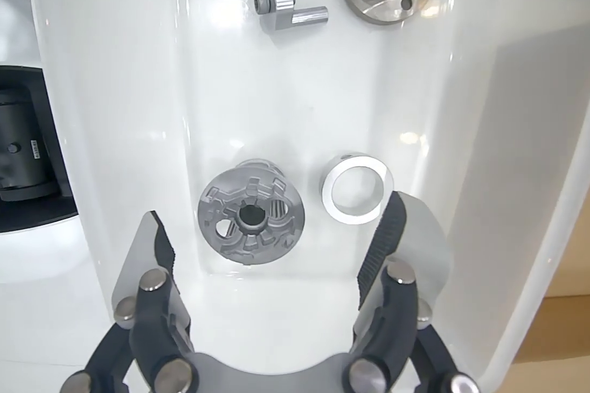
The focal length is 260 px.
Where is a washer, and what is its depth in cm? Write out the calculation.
Position in the image: (370, 208)
Edge pixels: (339, 221), (369, 155)
Apparent span = sqrt((369 - 339)**2 + (221 - 155)**2) = 72 px
Real span ~ 5.4 cm
Depth = focal length * real span / apparent span = 260 * 5.4 / 72 = 19.5 cm
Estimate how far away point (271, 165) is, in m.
0.19
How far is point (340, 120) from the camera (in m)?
0.18
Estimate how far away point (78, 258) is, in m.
0.54
